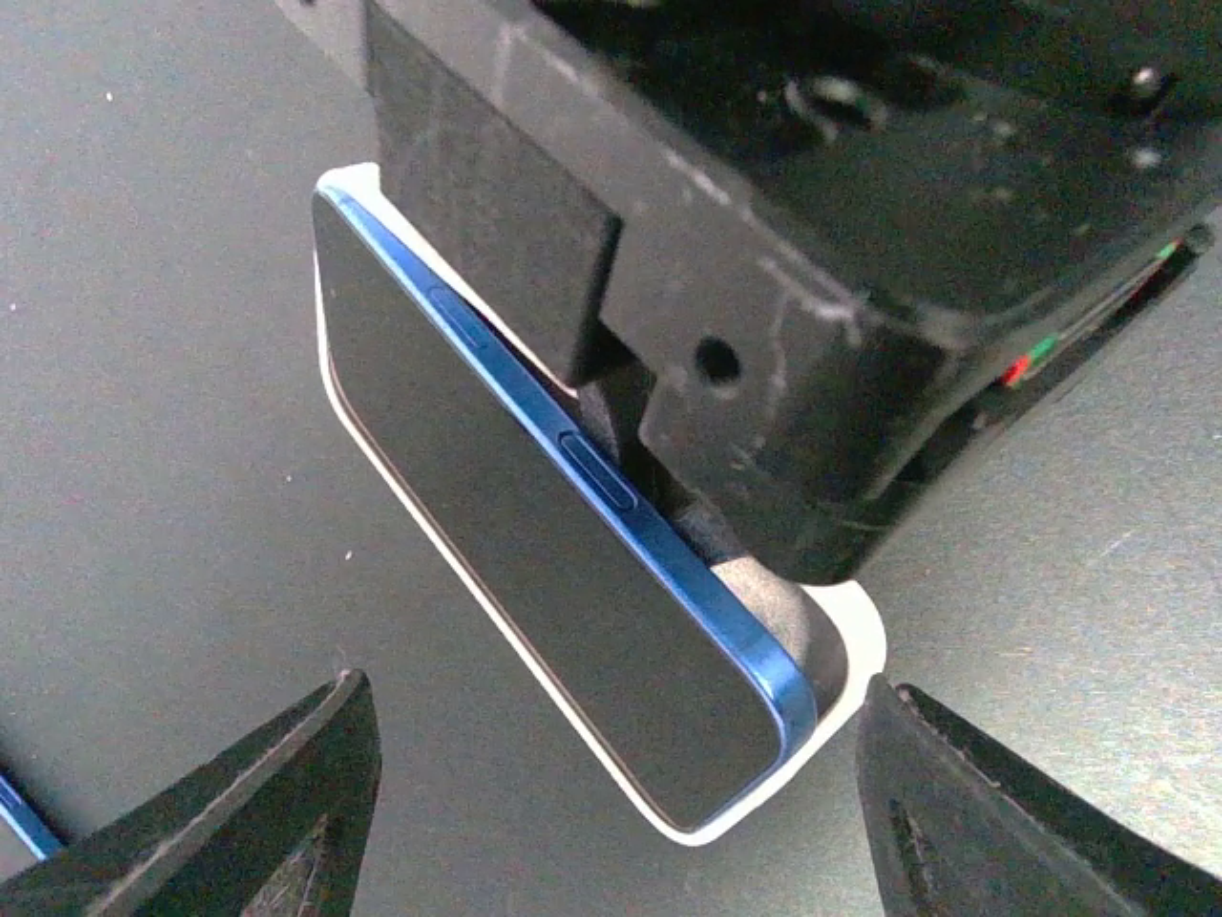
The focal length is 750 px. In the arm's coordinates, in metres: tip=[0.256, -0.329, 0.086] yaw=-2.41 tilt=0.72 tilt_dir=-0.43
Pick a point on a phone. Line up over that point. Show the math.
Phone: at (690, 702)
Where the gripper would land: (677, 700)
Offset right in the picture ~ 0.001 m
Offset up in the picture ~ 0.000 m
Picture right, in the arm's axes = (cos(yaw), sin(yaw)) = (cos(-2.41), sin(-2.41)) = (-0.744, -0.668)
Picture up, in the arm's axes = (-sin(yaw), cos(yaw)) = (0.668, -0.744)
Move = offset right * picture right + offset up * picture up = 0.001 * (-0.744, -0.668) + 0.000 * (0.668, -0.744) = (-0.001, -0.001) m
New position = tip + move = (0.256, -0.329) + (-0.001, -0.001) = (0.255, -0.330) m
Distance to move = sqrt((-0.001)**2 + (-0.001)**2) = 0.001 m
Lined up to begin with (within 0.02 m)? 0.001 < 0.02, so yes
